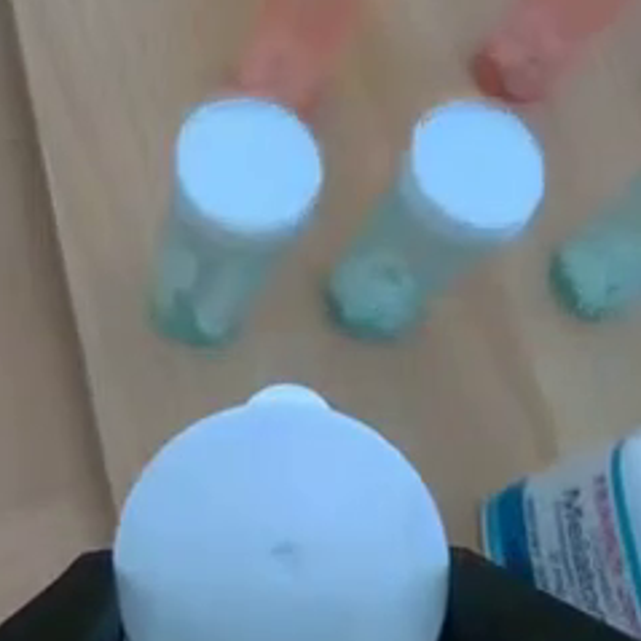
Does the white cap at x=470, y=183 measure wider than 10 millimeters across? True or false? True.
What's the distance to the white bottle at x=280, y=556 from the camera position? Estimated at 10.1 centimeters.
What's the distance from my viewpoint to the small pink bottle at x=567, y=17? Depth: 21.0 centimeters.
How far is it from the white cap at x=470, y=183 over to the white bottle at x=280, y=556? 9.1 centimeters
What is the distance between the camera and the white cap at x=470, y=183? Roughly 15.7 centimeters from the viewpoint.
